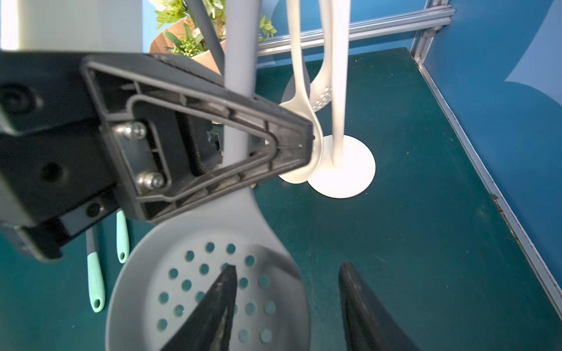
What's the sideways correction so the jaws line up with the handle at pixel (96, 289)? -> 32.3 cm left
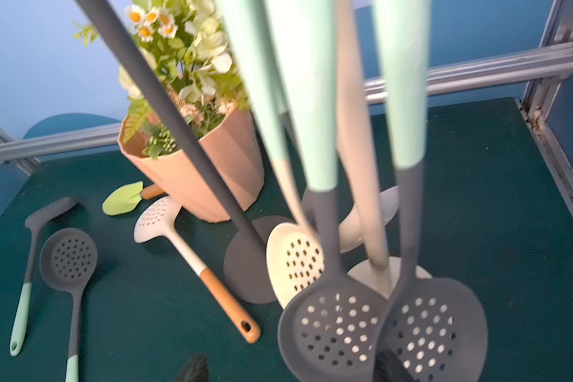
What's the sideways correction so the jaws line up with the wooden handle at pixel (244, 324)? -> 5.2 cm left
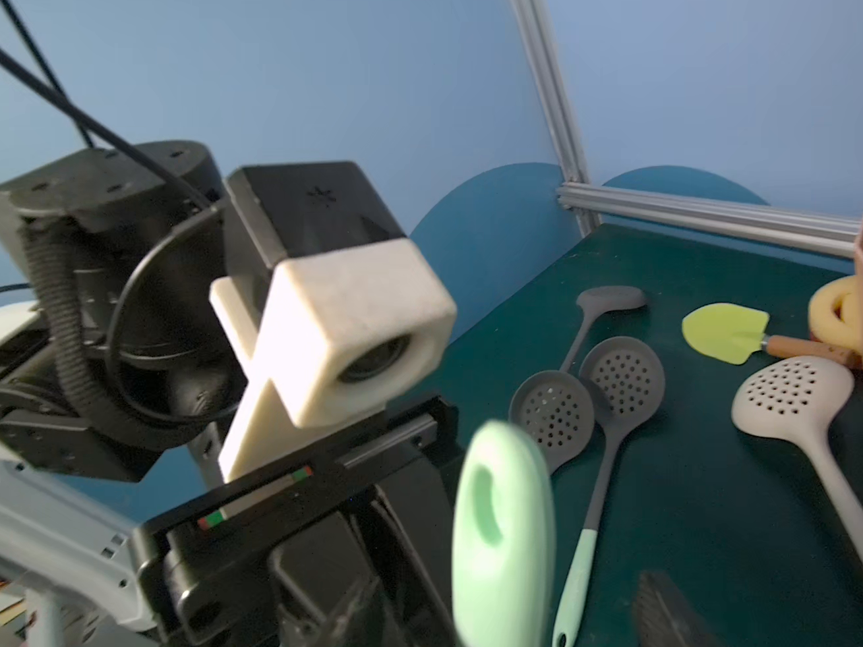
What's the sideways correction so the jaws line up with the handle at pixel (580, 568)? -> 7.7 cm right
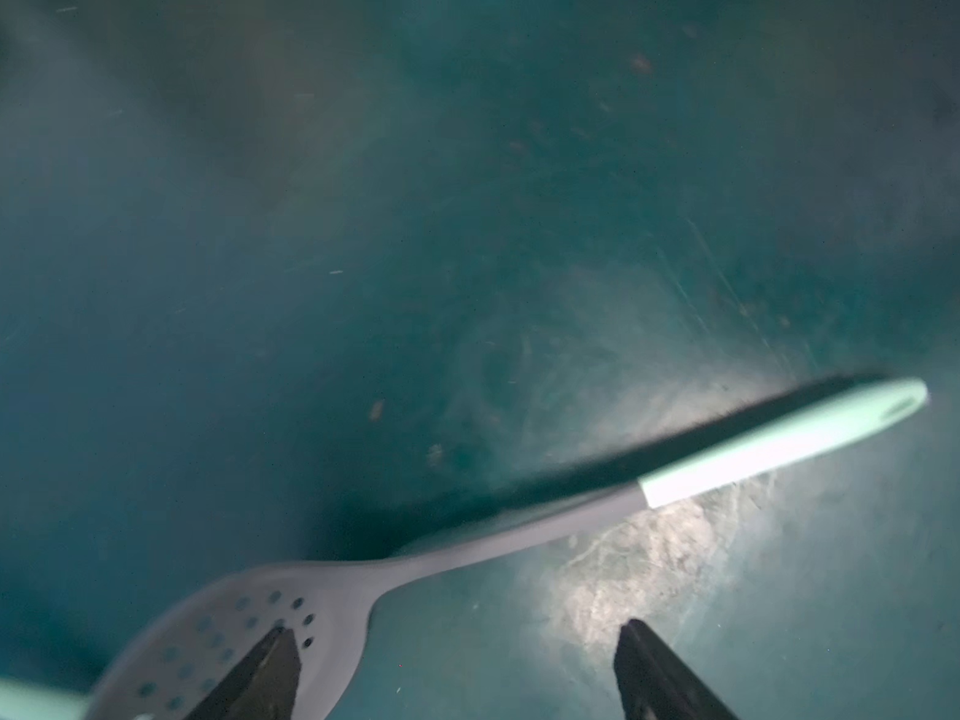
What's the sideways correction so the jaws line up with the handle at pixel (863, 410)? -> 16.2 cm right
